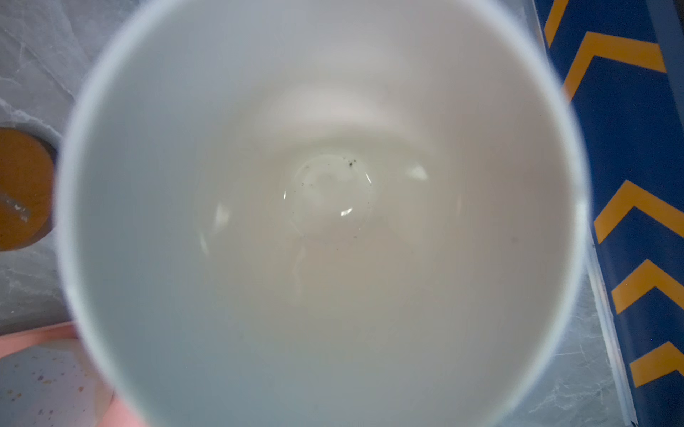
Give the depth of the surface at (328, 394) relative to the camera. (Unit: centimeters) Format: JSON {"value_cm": 7.4}
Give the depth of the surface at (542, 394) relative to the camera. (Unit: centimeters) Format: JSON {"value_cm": 24.5}
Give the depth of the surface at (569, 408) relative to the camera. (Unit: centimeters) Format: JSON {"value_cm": 24.5}
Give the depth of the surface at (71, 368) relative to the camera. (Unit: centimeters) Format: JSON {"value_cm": 18.6}
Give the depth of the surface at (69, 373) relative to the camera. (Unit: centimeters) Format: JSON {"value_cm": 18.3}
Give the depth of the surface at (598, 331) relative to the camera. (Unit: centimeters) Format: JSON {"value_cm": 25.3}
